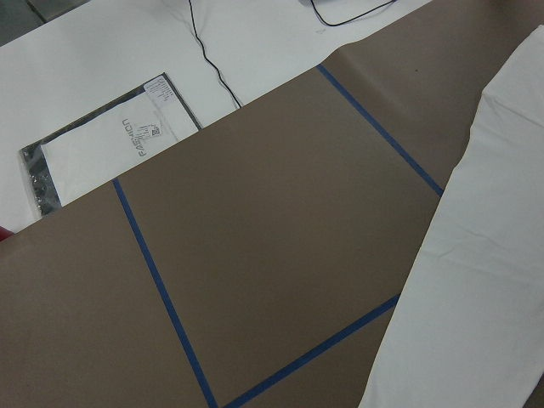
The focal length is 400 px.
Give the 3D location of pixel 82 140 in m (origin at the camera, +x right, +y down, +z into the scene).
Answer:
(-0.404, -0.140, 0.843)

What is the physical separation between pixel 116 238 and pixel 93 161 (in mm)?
285

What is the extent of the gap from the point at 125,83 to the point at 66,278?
50.1cm

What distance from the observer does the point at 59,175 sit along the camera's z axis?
2.652 ft

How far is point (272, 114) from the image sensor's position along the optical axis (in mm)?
662

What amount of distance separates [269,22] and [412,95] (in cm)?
44.5

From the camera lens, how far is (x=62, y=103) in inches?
35.66

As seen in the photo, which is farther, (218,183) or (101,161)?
(101,161)

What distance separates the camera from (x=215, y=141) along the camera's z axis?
65.5cm

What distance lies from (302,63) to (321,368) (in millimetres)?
624

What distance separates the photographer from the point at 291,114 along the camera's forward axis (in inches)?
25.82

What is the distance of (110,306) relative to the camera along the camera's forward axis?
1.810 feet

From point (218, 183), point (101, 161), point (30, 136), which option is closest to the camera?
point (218, 183)

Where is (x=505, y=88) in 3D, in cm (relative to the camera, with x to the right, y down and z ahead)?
(36.1, -18.2, 61.1)

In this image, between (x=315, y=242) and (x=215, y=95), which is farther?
(x=215, y=95)

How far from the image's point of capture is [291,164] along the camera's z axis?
0.61 metres

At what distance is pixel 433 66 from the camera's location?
65.5cm

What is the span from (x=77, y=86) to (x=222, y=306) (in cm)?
69.2

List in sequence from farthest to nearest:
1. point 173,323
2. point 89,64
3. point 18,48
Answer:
1. point 18,48
2. point 89,64
3. point 173,323

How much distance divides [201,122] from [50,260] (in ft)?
1.25

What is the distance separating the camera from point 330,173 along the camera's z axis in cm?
59.3

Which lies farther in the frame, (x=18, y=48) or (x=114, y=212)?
(x=18, y=48)

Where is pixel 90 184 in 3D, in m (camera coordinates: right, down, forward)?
(-0.361, -0.043, 0.785)
